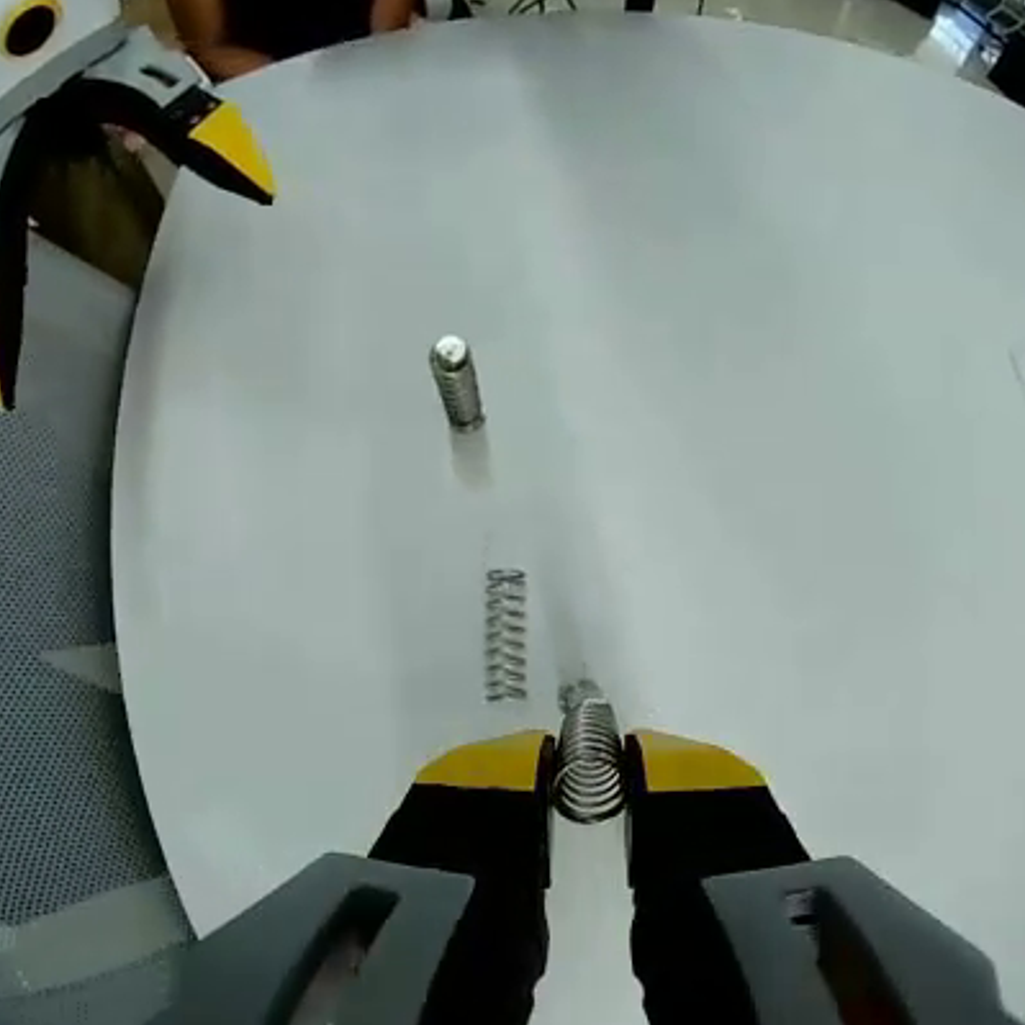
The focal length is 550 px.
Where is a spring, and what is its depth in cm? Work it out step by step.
Position in the image: (507, 584)
Endpoints: (504, 569), (504, 700)
Apparent size = 700 - 569 = 131 px
Actual size ≈ 5.3 cm
Distance from the camera = focal length * actual size / apparent size = 550 * 5.3 / 131 = 22.3 cm
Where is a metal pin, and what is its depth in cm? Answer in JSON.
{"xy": [450, 355], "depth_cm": 18.2}
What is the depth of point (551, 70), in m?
0.331
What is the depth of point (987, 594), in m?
0.231
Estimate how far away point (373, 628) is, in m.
0.208
